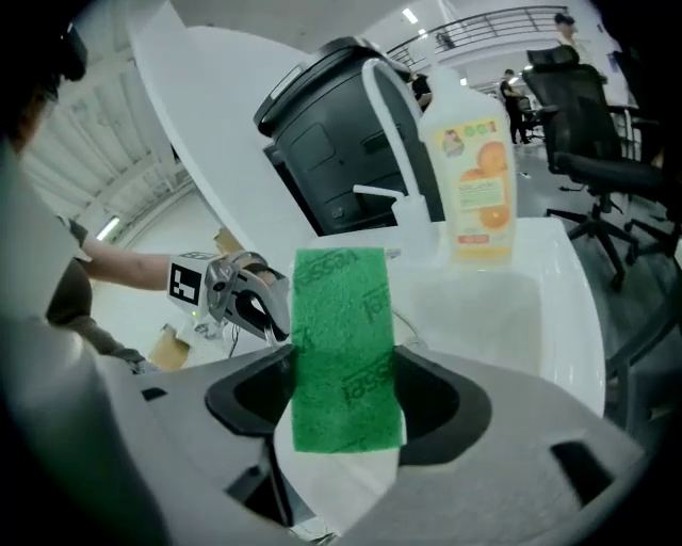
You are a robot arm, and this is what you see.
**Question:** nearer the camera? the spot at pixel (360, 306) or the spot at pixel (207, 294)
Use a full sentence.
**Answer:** Of the spot at pixel (360, 306) and the spot at pixel (207, 294), the camera is closer to the spot at pixel (360, 306).

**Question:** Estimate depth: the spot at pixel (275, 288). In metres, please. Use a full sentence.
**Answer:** The camera sees the spot at pixel (275, 288) at a depth of 0.238 m.

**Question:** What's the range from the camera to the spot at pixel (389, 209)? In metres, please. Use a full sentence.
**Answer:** The depth at the spot at pixel (389, 209) is 0.514 m.

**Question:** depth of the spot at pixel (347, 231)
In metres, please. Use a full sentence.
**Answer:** Relative to the camera, the spot at pixel (347, 231) sits at a depth of 0.658 m.

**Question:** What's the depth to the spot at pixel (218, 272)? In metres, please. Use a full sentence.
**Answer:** The spot at pixel (218, 272) appears at a camera distance of 0.191 m.

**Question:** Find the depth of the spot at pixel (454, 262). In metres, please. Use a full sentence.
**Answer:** The distance from the camera to the spot at pixel (454, 262) is 0.238 m.

